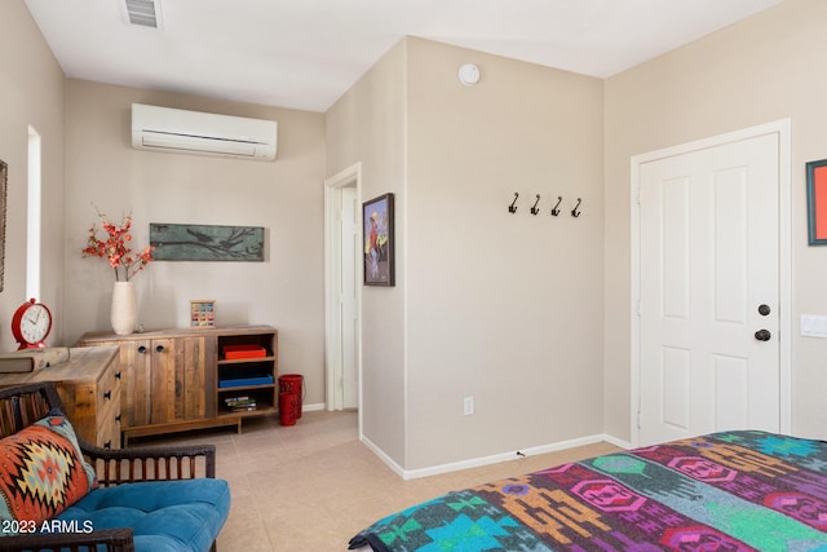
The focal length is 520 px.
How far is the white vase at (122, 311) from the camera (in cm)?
372.5
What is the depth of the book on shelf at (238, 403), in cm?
407.4
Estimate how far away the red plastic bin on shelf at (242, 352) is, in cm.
408.6
